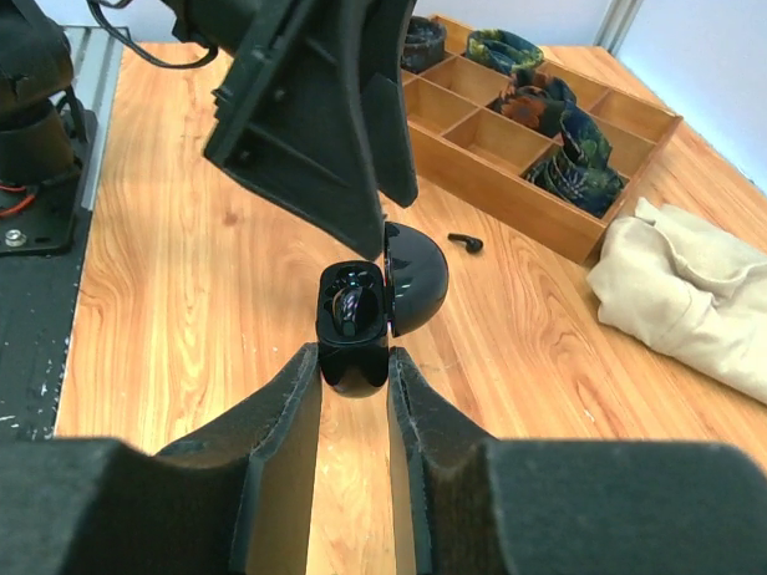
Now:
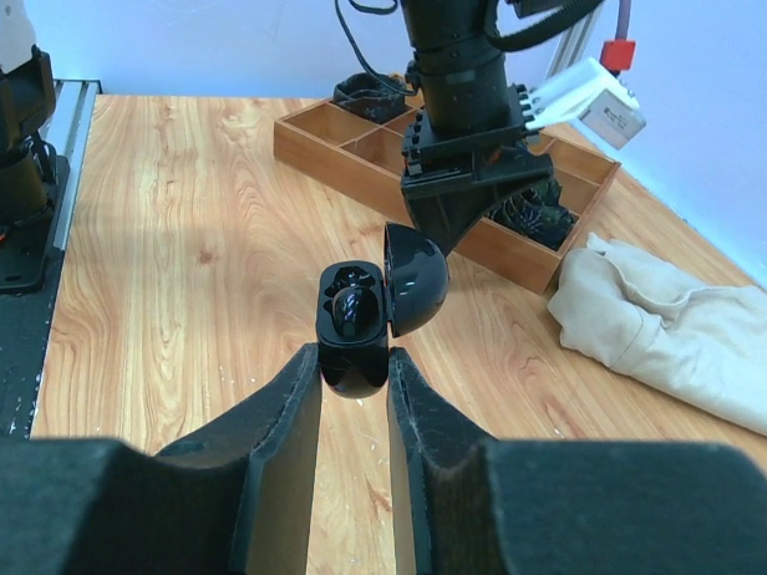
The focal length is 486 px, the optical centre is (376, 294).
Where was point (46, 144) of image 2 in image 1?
[74, 98]
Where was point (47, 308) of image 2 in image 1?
[76, 270]
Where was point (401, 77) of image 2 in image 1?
[440, 20]
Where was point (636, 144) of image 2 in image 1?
[702, 96]
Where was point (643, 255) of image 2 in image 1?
[698, 224]
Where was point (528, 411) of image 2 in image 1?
[558, 391]
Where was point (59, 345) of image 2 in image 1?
[86, 308]
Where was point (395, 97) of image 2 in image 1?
[434, 43]
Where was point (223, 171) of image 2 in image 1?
hidden
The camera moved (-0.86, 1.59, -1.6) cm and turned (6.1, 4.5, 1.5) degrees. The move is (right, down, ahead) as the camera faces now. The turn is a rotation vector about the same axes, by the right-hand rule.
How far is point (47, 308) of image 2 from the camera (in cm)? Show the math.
In image 1: (76, 270)
Lens distortion: small
Corrected for the turn = (76, 270) rotated by (-6.1, -4.5, -1.5) degrees = (20, 331)
Shift in x = 20 - 47 = -27 px
Pixels from centre = 20 - 376 = -356 px
Depth = (focal length * move right - pixels from centre * move ahead) / shift = (486 * (-0.86) - (-356) * (-1.6)) / (-27) = (-417.96 - 569.6) / (-27) = -987.56 / (-27) = 36.6 cm
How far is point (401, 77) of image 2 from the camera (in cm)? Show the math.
In image 1: (440, 20)
Lens distortion: small
Corrected for the turn = (440, 20) rotated by (-6.1, -4.5, -1.5) degrees = (393, 85)
Shift in x = 393 - 401 = -8 px, too small to triangulate
Depth by eye ~ 70.6 cm
